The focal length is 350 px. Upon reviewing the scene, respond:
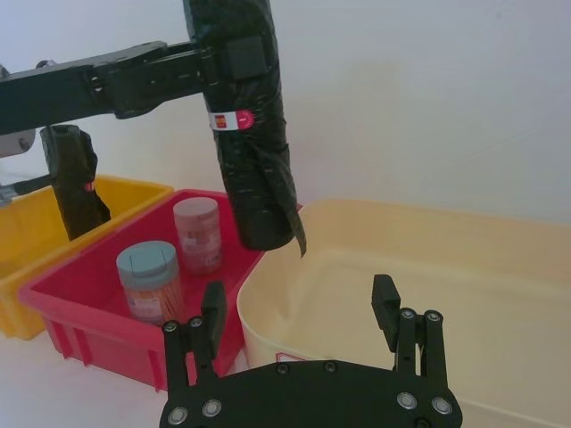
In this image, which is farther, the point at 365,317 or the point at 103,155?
the point at 103,155

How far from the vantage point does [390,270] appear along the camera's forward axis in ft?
1.389

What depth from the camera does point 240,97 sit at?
18.8cm

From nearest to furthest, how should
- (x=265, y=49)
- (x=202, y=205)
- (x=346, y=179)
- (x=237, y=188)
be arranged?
(x=265, y=49), (x=237, y=188), (x=202, y=205), (x=346, y=179)

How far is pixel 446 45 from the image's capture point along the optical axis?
0.393 metres

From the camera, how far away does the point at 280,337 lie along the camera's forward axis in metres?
0.335

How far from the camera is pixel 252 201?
0.716 ft

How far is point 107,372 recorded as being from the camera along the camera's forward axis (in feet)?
0.977

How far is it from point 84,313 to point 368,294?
0.273m

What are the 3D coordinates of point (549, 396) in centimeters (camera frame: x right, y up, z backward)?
(21.0, -14.6, -27.8)

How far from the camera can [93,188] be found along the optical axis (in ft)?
1.443

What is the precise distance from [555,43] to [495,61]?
5.3 cm

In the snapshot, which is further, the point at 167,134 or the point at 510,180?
the point at 167,134

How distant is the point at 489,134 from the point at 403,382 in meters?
0.401

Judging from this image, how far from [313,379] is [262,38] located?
0.157 m

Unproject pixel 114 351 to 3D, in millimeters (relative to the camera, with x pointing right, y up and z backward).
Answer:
(-137, -110, -276)

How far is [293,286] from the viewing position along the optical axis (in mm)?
384

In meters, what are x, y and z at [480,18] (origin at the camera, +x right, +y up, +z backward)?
(0.207, 0.210, -0.372)

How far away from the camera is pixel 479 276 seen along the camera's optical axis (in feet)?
1.324

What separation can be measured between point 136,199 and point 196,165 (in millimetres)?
115

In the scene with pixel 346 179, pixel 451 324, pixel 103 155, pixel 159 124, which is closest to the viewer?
pixel 451 324

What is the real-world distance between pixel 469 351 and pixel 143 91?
336mm
